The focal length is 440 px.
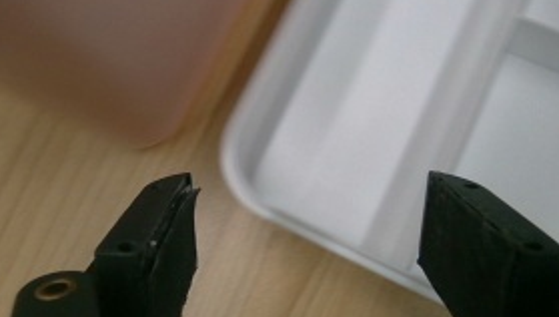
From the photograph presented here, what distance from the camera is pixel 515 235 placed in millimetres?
73

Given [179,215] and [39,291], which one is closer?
[39,291]

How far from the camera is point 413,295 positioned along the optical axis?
175mm

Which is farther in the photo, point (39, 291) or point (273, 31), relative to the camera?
point (273, 31)

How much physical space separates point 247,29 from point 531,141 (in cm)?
13.3

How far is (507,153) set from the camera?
185 mm

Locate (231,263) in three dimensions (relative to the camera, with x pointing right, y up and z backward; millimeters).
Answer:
(-21, -45, -181)

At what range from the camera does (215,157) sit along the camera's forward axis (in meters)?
0.19

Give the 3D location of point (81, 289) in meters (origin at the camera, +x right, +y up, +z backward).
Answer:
(-0.030, -0.020, -0.063)

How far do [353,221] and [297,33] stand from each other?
3.28 inches

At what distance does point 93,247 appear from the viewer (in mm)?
186

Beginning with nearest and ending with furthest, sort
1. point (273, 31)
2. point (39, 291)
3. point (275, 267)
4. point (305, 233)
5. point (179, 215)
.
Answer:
point (39, 291) < point (179, 215) < point (305, 233) < point (275, 267) < point (273, 31)

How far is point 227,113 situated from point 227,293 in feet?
0.26

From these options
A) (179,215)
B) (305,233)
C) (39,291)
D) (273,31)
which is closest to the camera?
(39,291)

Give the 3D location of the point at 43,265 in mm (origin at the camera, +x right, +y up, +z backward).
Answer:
(-105, -47, -186)

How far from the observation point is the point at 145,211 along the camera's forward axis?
0.08 metres

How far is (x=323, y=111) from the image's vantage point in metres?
0.19

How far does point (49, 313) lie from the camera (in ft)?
0.19

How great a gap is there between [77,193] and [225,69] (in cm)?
8.7

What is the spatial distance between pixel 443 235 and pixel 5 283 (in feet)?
0.61

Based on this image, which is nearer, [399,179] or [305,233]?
[305,233]

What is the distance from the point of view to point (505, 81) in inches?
7.53

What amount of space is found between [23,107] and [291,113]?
127 millimetres
